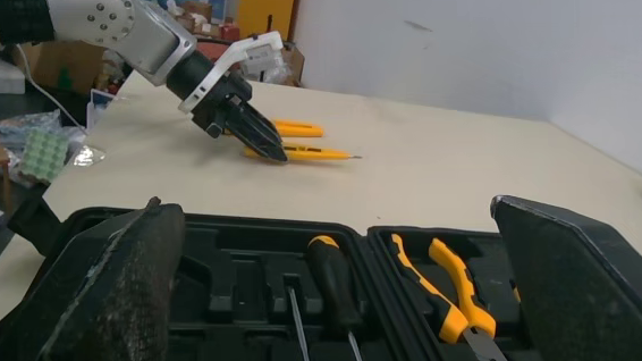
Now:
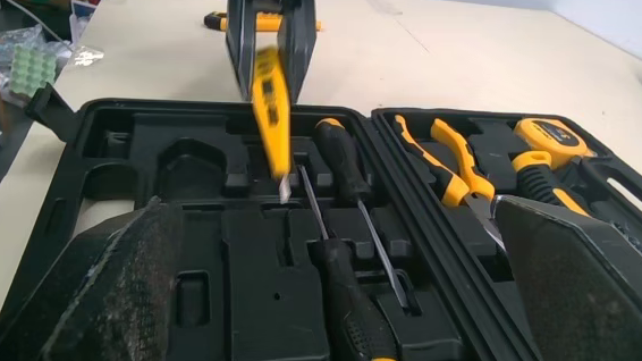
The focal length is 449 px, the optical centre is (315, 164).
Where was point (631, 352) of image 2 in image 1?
on the gripper
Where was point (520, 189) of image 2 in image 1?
[523, 320]
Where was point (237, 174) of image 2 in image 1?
[222, 296]
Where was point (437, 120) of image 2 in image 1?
[435, 240]
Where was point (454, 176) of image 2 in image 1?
[452, 307]
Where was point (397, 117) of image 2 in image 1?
[394, 236]
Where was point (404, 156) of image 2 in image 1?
[399, 281]
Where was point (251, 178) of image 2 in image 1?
[236, 301]
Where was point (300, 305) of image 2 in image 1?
out of view
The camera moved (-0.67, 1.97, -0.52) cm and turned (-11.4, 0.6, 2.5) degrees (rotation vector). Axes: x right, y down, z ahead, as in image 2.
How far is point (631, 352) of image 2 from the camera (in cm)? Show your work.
In image 1: it moves with the camera, so can't triangulate
Depth ≈ 5.9 cm
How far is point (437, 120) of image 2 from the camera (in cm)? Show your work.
In image 1: (435, 240)
Lens distortion: small
With the camera's turn undone = (435, 240) rotated by (11.4, -0.6, -2.5) degrees = (430, 145)
Parallax in y = 145 - 120 = 25 px
Pixels from centre = 145 - 164 = -19 px
Depth = (focal length * move down - pixels from centre * move ahead) / parallax = (449 * 1.97 - (-19) * (-0.52)) / 25 = (884.53 - 9.88) / 25 = 874.65 / 25 = 35.0 cm
